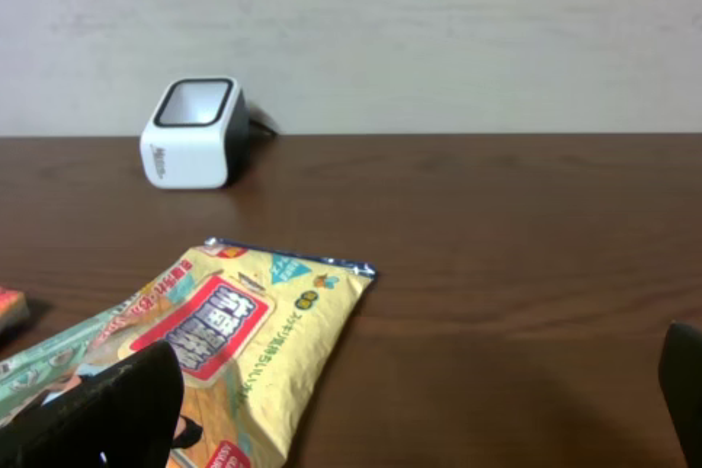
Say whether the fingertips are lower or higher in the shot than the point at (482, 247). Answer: Lower.
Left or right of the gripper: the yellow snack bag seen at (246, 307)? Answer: Left.
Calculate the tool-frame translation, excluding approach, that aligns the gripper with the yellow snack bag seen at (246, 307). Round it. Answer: 4 in left, then 4 in down.
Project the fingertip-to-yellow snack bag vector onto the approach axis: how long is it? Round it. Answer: 7 in.
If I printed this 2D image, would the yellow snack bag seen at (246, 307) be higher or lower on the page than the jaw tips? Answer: Higher.
